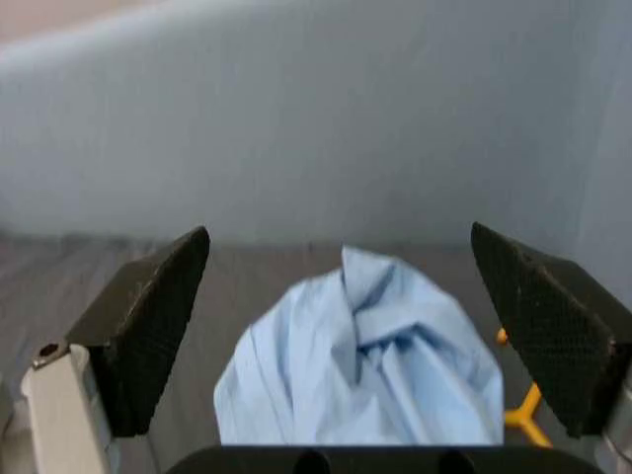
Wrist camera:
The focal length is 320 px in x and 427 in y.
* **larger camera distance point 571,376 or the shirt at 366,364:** shirt at 366,364
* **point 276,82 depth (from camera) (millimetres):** 529
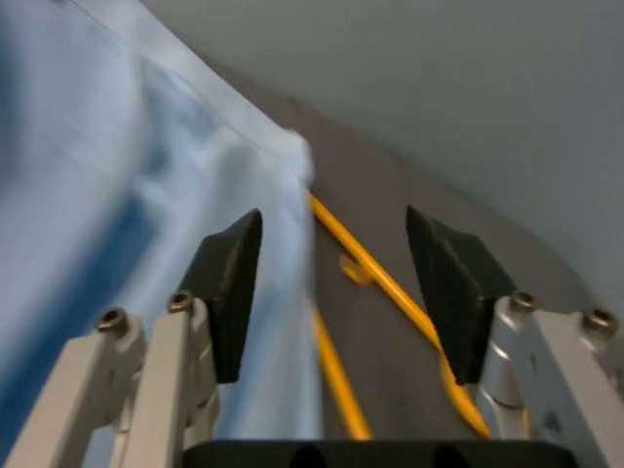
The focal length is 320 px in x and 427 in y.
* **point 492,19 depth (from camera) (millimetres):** 336
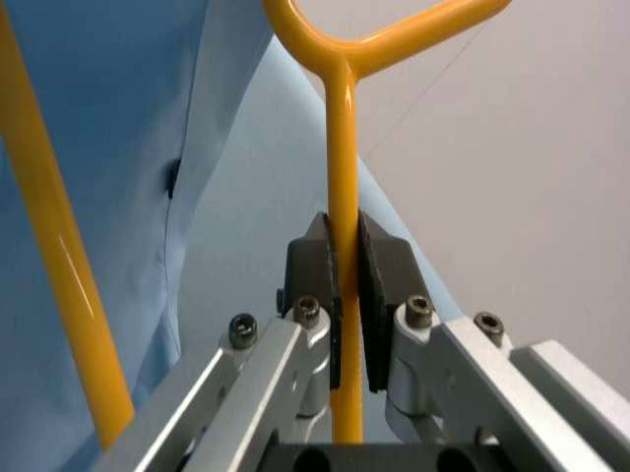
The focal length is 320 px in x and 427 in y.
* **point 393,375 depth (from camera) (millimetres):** 92
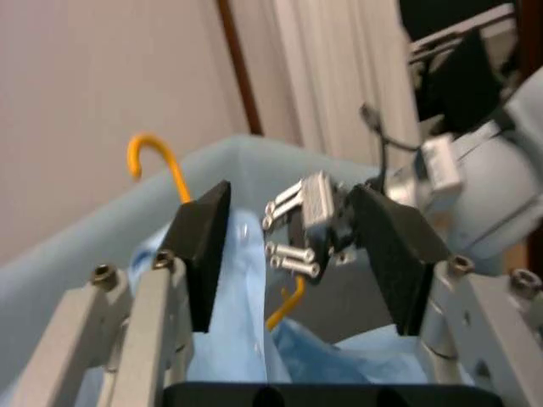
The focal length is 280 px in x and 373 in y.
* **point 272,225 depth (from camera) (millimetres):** 322
